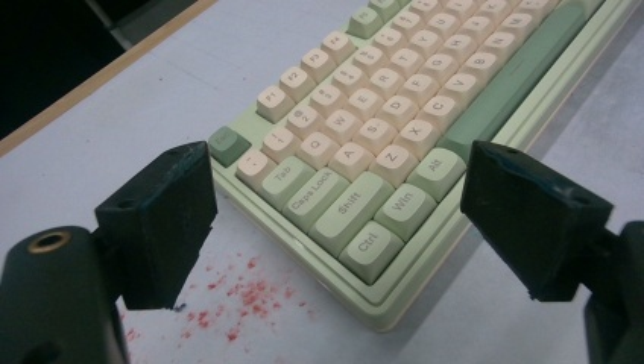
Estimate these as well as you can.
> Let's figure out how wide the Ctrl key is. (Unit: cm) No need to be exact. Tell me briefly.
Best guess: 2 cm.
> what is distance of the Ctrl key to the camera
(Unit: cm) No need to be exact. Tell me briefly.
13 cm from the camera.
